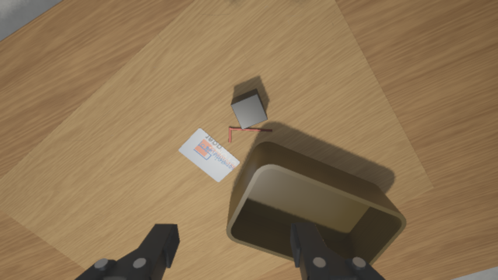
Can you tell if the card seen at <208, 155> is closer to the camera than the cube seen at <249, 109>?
No.
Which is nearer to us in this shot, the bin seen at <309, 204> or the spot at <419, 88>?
The spot at <419, 88>.
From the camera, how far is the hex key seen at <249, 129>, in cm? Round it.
Approximately 36 centimetres.
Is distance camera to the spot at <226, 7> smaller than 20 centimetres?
No.
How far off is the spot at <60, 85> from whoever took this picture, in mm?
Approximately 342 millimetres.
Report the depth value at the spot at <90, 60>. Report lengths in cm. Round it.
Approximately 33 centimetres.
